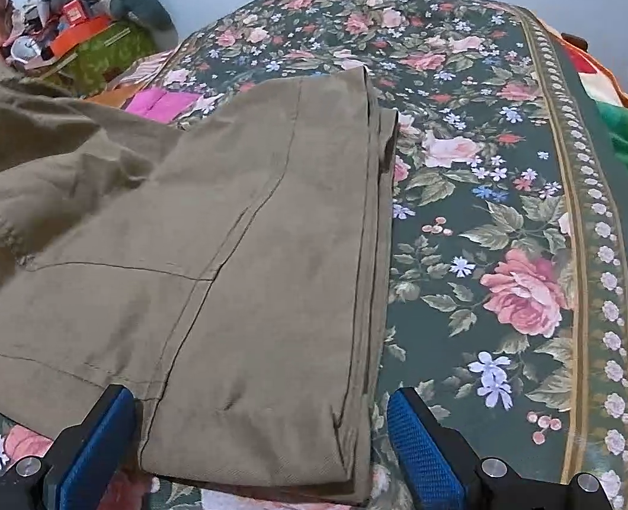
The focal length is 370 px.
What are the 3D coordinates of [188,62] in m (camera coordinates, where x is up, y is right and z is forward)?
(0.387, -0.230, 0.621)

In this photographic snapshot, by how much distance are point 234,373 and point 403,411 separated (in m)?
0.06

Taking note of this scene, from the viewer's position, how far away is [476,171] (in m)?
0.26

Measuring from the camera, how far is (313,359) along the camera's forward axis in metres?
0.13

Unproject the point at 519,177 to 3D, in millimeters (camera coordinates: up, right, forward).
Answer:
(61, 154, 237)

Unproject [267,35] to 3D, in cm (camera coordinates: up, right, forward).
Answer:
(43.1, -7.3, 61.9)

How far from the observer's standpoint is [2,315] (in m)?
0.12

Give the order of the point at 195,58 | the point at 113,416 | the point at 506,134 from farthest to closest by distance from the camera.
the point at 195,58 → the point at 506,134 → the point at 113,416

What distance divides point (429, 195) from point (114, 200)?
0.21 meters

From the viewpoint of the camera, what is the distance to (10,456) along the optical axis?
0.265 ft

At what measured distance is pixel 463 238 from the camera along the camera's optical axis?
0.21m

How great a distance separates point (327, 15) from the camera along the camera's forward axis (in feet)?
1.96

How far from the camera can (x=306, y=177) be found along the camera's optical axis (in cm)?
21.7

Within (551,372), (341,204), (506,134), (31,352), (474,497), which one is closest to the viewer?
(474,497)

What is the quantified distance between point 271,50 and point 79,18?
4.000 feet

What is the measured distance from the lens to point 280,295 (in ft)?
0.48

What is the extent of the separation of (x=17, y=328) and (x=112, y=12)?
175.0 cm

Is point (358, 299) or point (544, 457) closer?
point (544, 457)

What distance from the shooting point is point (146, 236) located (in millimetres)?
168

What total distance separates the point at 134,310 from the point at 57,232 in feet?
0.27

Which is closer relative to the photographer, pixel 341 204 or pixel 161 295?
pixel 161 295

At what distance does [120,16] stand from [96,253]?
1.73 metres

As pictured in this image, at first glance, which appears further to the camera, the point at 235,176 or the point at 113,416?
the point at 235,176
